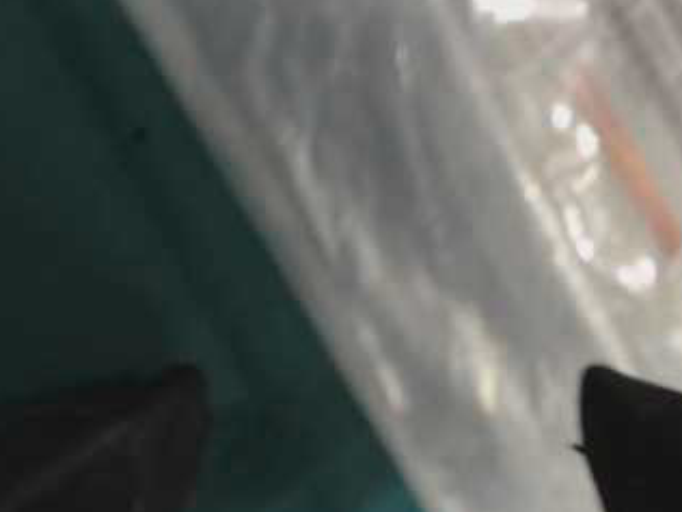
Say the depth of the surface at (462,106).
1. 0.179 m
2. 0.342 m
1.
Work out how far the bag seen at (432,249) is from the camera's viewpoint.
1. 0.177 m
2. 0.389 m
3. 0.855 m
1.
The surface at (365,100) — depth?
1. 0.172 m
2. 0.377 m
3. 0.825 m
1.
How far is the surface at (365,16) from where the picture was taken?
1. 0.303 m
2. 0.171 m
2.
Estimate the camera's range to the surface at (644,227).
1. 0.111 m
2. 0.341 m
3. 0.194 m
3.
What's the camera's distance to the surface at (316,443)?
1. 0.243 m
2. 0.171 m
2.
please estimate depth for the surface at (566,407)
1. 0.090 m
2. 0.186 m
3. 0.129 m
2.
